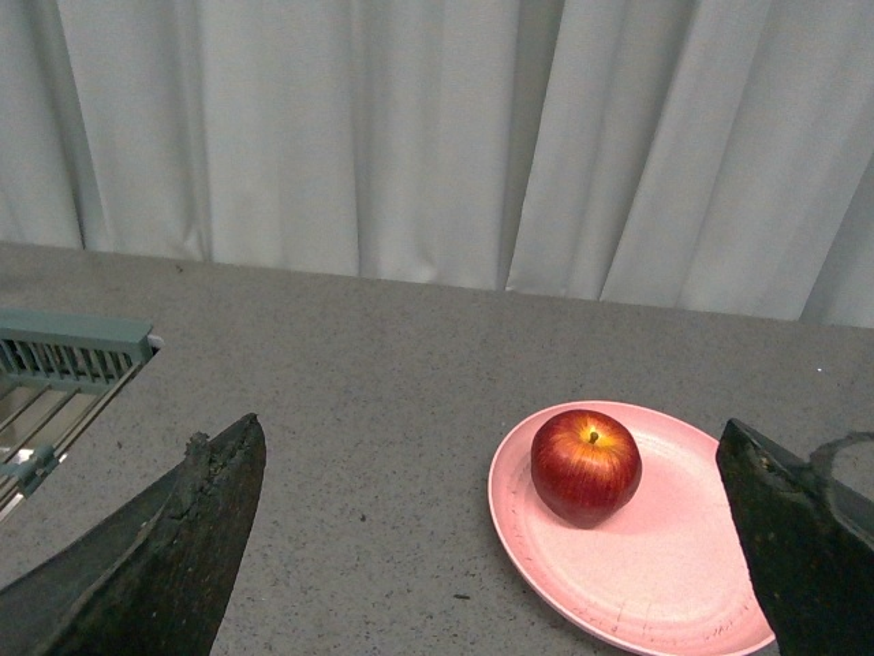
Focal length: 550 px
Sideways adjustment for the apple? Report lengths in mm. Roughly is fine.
Right by 96 mm
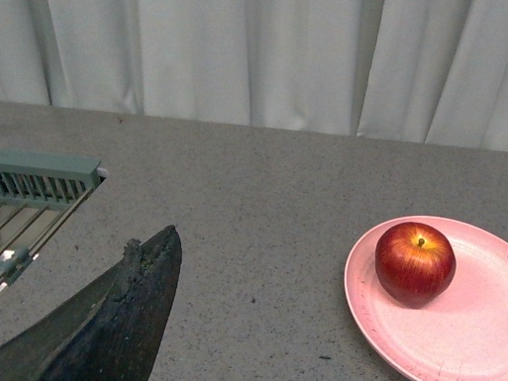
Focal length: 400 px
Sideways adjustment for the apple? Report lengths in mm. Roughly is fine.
Right by 97 mm
